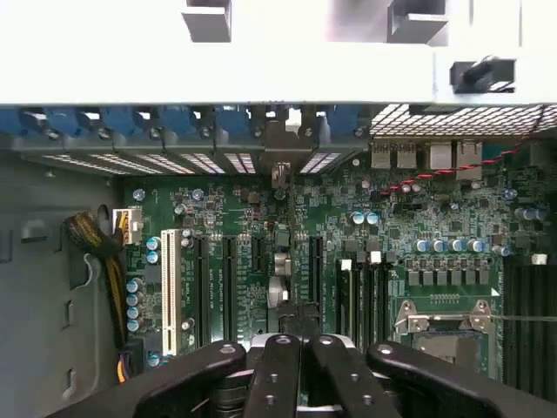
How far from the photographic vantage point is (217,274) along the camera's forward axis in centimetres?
24.5

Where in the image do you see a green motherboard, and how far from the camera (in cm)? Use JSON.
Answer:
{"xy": [262, 219], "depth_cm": 24.6}

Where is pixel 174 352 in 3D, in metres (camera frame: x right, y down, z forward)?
(-0.070, 0.095, 0.232)

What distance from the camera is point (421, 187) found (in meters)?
0.25

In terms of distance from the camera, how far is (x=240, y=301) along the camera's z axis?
0.25m

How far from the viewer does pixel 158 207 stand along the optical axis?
0.24 metres

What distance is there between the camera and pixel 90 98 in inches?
3.74

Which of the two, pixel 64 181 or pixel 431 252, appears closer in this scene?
pixel 64 181

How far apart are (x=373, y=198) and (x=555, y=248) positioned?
0.463 ft

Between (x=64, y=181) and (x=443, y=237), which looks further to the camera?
(x=443, y=237)

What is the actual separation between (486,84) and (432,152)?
0.418ft

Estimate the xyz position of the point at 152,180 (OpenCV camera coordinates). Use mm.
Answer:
(-89, -23, 244)

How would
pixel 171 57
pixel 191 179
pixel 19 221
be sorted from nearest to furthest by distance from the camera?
pixel 171 57, pixel 19 221, pixel 191 179

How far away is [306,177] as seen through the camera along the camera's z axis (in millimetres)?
247

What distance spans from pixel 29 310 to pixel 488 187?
294 millimetres

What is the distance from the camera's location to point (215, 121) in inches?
5.23

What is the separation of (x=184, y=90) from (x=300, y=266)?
0.17m

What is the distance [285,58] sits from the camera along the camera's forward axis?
9.6 centimetres
